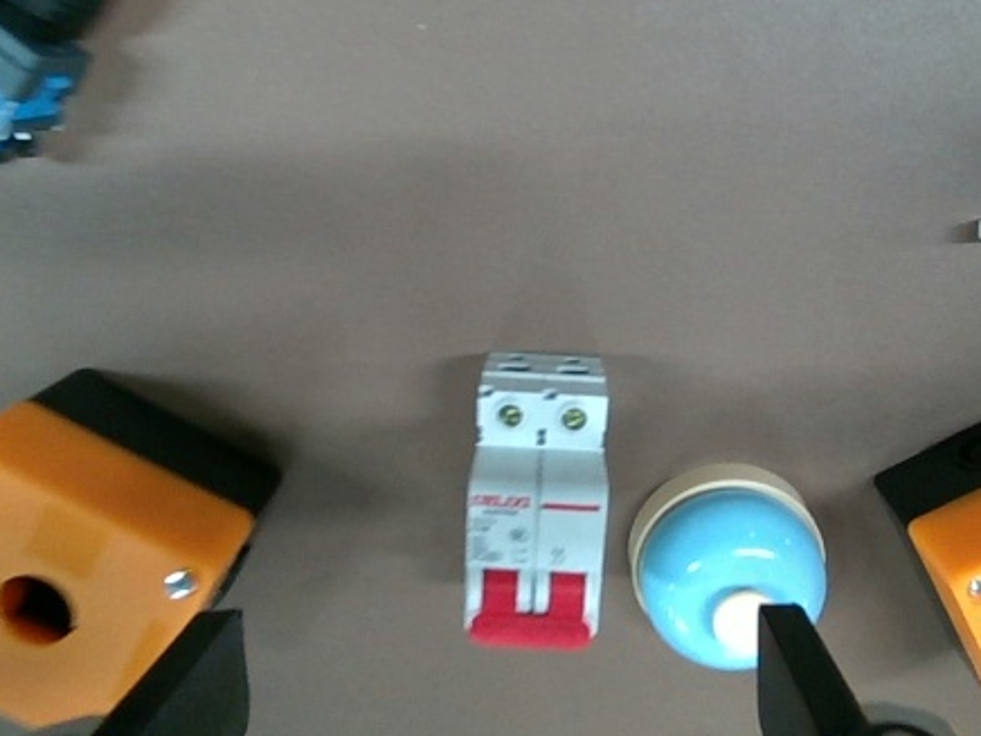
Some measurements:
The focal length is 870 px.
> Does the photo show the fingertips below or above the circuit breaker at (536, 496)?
below
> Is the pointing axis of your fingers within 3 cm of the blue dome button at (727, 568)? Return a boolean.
false
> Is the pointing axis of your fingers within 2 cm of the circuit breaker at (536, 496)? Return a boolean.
true
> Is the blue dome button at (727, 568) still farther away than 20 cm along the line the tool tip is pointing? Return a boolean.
false
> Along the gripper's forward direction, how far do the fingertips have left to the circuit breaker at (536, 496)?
2.3 in
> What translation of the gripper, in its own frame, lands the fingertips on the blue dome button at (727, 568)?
right: 2.4 in; down: 1.1 in; forward: 3.5 in
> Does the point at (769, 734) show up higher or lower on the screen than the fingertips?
lower
